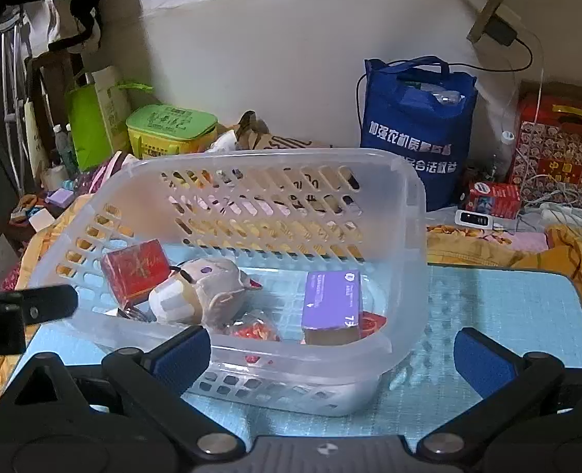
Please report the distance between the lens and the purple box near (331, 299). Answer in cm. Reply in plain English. The depth of the purple box near (331, 299) is 26.0 centimetres.
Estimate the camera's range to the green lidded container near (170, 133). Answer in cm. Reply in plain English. The camera is separated from the green lidded container near (170, 133) by 103.5 centimetres.
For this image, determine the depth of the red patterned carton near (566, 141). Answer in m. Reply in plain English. The estimated depth of the red patterned carton near (566, 141) from the camera is 0.724 metres.
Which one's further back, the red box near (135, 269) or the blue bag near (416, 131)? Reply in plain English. Out of the red box near (135, 269) and the blue bag near (416, 131), the one further from the camera is the blue bag.
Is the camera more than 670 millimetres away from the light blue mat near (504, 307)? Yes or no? no
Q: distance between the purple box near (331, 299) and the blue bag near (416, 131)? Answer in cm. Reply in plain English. A string stretched from the purple box near (331, 299) to the blue bag near (416, 131) would measure 62.3 centimetres.
